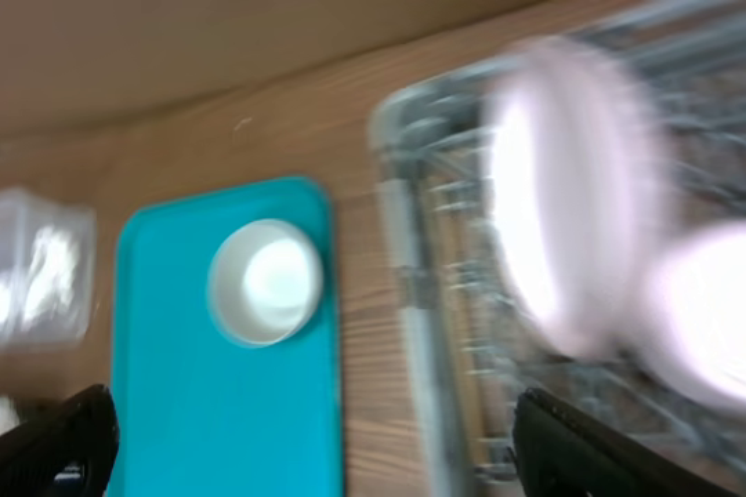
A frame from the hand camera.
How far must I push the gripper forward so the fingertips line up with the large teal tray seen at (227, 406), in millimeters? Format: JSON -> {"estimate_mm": 296}
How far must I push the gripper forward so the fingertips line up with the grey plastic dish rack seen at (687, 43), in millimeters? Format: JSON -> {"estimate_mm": 264}
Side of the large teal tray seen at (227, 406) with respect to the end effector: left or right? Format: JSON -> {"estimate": "left"}
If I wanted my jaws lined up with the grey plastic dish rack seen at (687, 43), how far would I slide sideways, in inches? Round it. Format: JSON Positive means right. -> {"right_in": 10}
